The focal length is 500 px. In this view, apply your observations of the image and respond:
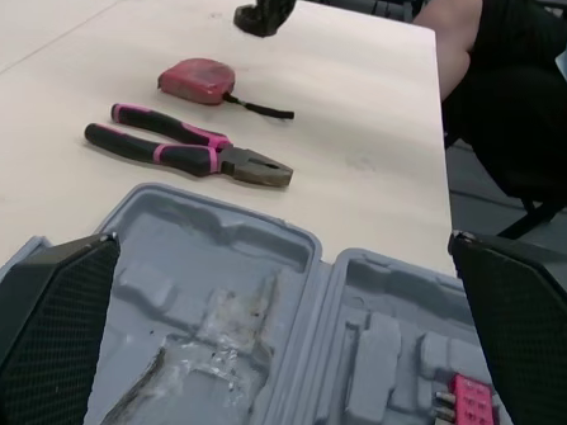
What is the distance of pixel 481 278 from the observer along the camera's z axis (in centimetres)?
9.5

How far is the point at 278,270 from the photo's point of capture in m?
0.277

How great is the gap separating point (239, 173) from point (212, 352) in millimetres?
149

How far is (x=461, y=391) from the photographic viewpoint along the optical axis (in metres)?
0.229

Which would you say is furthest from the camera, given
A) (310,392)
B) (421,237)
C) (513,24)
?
(513,24)

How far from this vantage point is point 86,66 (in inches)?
17.92

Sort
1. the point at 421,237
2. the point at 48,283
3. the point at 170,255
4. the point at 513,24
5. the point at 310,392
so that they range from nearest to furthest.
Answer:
the point at 48,283 < the point at 310,392 < the point at 170,255 < the point at 421,237 < the point at 513,24

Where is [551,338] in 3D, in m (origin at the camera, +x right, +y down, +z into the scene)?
(0.038, 0.018, 0.074)

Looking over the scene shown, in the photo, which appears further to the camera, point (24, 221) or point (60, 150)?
point (60, 150)

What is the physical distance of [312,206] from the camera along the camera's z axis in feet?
1.144

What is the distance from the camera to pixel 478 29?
1.013 metres

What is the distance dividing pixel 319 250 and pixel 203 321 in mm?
78

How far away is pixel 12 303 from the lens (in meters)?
0.065

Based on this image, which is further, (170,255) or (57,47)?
(57,47)

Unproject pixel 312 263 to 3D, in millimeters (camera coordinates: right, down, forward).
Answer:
(15, 28, 277)

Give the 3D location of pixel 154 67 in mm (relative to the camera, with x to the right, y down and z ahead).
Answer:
(-126, -139, 474)

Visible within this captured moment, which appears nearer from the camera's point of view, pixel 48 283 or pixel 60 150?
pixel 48 283

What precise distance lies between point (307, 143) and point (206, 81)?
0.345ft

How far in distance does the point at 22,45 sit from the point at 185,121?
206 mm

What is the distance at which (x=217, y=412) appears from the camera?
210 millimetres

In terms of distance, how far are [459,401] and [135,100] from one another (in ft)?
1.092

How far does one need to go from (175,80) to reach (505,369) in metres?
0.394

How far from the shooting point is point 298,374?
22.3 cm
